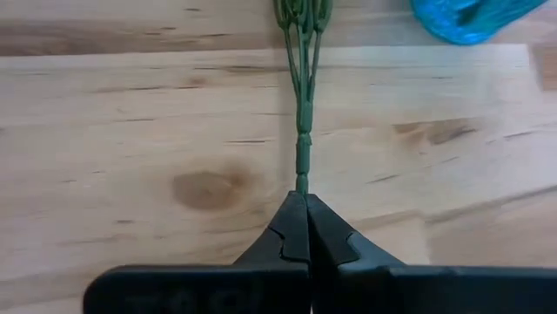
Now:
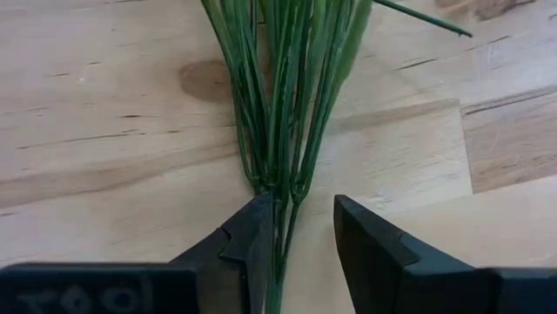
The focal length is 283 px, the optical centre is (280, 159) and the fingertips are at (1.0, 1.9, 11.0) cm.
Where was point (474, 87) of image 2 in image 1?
[432, 200]
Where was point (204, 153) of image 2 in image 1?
[191, 257]
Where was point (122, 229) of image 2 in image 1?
out of view
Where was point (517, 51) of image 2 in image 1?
[465, 169]
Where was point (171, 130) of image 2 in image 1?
[161, 235]
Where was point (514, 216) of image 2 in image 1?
out of view
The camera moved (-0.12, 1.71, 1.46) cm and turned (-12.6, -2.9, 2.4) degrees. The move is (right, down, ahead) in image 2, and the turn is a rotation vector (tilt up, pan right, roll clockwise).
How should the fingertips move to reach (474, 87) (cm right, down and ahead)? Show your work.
In image 1: (432, 200)
Lens distortion: small
Without the rotation = (432, 200) rotated by (12.6, 2.9, -2.4) degrees = (450, 131)
Parallax in y = 131 - 87 = 44 px
Pixels from centre = 131 - 159 = -28 px
Depth = (focal length * move down - pixels from centre * move ahead) / parallax = (283 * 1.71 - (-28) * 1.46) / 44 = (483.93 - (-40.88)) / 44 = 524.81 / 44 = 11.9 cm
Right of the camera: about 8.3 cm
Down from the camera: about -3.1 cm
From the fingertips = (right, down, depth) - fingertips = (8.3, -3.1, 11.9) - (1.0, 1.9, 11.0) = (7.3, -5.0, 0.9) cm
Would the fingertips close on that exact spot? no
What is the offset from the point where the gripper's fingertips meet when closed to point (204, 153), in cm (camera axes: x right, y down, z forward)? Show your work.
In image 1: (191, 257)
Lens distortion: small
Without the rotation = (191, 257) rotated by (12.6, 2.9, -2.4) degrees = (213, 193)
Parallax in y = 193 - 153 = 40 px
Pixels from centre = 193 - 159 = 34 px
Depth = (focal length * move down - pixels from centre * move ahead) / parallax = (283 * 1.71 - 34 * 1.46) / 40 = (483.93 - 49.64) / 40 = 434.29 / 40 = 10.9 cm
Right of the camera = (x - centre x) * depth / focal length = (204 - 280) * 10.9 / 283 = -2.9 cm
Down from the camera = (y - centre y) * depth / focal length = (153 - 159) * 10.9 / 283 = -0.2 cm
From the fingertips = (right, down, depth) - fingertips = (-2.9, -0.2, 10.9) - (1.0, 1.9, 11.0) = (-3.9, -2.1, -0.1) cm
Would the fingertips close on that exact spot? no
